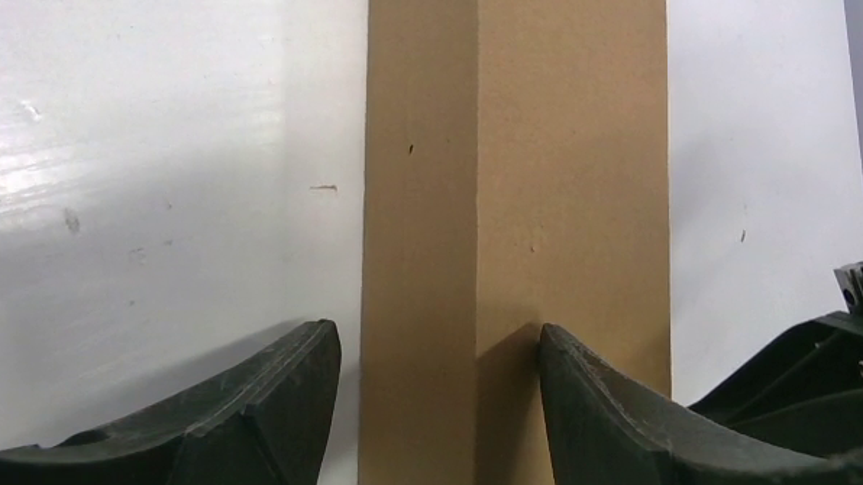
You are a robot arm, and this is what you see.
What's the fingertip-to-target distance if the target is the box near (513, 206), in centimeters?
About 3.8 cm.

